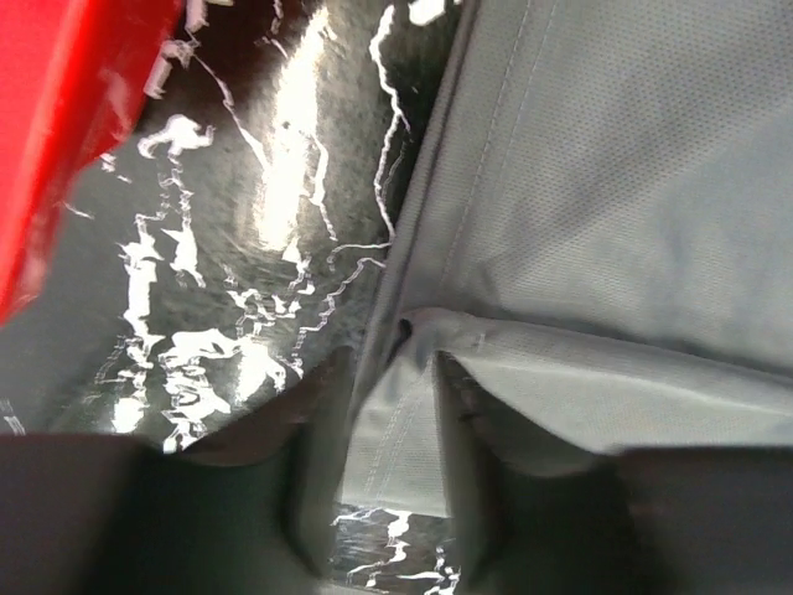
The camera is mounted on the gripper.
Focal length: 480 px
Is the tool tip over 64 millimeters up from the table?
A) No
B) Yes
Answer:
A
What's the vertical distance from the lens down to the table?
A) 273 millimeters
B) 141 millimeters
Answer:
B
